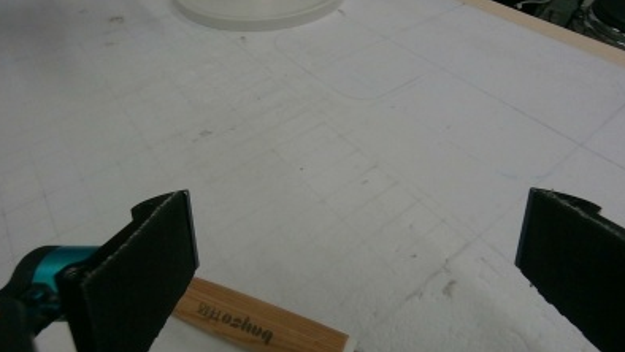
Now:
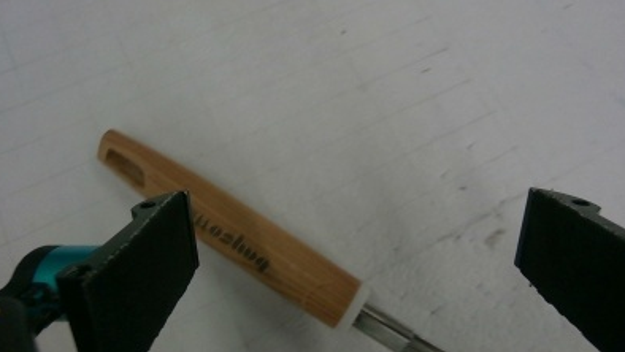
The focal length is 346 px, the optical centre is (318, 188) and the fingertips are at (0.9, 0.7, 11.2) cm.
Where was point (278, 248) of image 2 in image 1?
[278, 320]
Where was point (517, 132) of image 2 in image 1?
[442, 209]
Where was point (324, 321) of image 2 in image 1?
out of view
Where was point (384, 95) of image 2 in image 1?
[339, 204]
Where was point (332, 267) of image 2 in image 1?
[323, 327]
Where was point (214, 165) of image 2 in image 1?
[219, 277]
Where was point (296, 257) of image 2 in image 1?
[294, 324]
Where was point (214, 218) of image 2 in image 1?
[225, 307]
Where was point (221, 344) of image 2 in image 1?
out of view
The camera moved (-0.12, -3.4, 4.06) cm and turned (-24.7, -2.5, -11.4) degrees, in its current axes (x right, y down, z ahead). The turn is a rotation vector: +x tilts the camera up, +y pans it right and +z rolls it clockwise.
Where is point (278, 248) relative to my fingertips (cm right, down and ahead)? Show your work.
Same point in image 1: (278, 320)
Lens distortion: small
With the camera's turn undone = (278, 320) rotated by (24.7, 2.5, 11.4) degrees = (286, 157)
Shift in y = 157 - 248 = -91 px
Pixels from centre = 157 - 188 = -31 px
Depth = (focal length · move down - pixels from centre · move ahead) / shift = (346 · (-3.4) - (-31) · 4.06) / (-91) = (-1176.4 - (-125.86)) / (-91) = -1050.54 / (-91) = 11.5 cm
Right of the camera = (x - centre x) · depth / focal length = (278 - 318) · 11.5 / 346 = -1.3 cm
Down from the camera = (y - centre y) · depth / focal length = (248 - 188) · 11.5 / 346 = 2.0 cm
Offset = (right, down, depth) - fingertips = (-1.3, 2.0, 11.5) - (0.9, 0.7, 11.2) = (-2.2, 1.3, 0.3) cm
If I closed now, would that point be between the fingertips? maybe
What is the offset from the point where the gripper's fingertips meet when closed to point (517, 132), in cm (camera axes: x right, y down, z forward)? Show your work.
Same point in image 1: (442, 209)
Lens distortion: small
With the camera's turn undone = (442, 209) rotated by (24.7, 2.5, 11.4) degrees = (475, 82)
Shift in y = 82 - 132 = -50 px
Pixels from centre = 82 - 188 = -106 px
Depth = (focal length · move down - pixels from centre · move ahead) / shift = (346 · (-3.4) - (-106) · 4.06) / (-50) = (-1176.4 - (-430.36)) / (-50) = -746.04 / (-50) = 14.9 cm
Right of the camera = (x - centre x) · depth / focal length = (517 - 318) · 14.9 / 346 = 8.6 cm
Down from the camera = (y - centre y) · depth / focal length = (132 - 188) · 14.9 / 346 = -2.4 cm
Offset = (right, down, depth) - fingertips = (8.6, -2.4, 14.9) - (0.9, 0.7, 11.2) = (7.7, -3.1, 3.7) cm
If I closed now, would that point be between the fingertips? no
